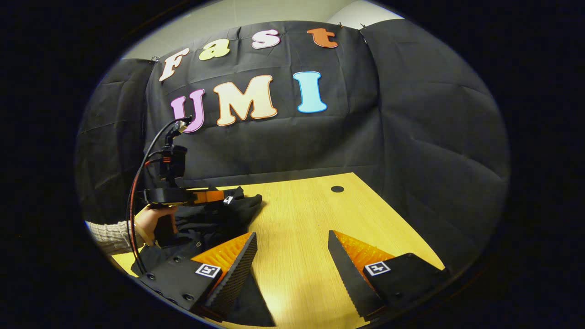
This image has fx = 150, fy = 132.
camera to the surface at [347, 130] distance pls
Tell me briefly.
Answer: Looks like 80.4 centimeters.
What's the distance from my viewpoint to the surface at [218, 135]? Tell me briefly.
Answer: Approximately 80.7 centimeters.
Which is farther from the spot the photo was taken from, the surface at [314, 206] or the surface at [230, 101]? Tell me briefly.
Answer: The surface at [230, 101] is further.
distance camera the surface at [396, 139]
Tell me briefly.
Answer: Close to 70.5 centimeters.
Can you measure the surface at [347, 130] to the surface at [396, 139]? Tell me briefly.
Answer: My estimate is 32.2 centimeters.
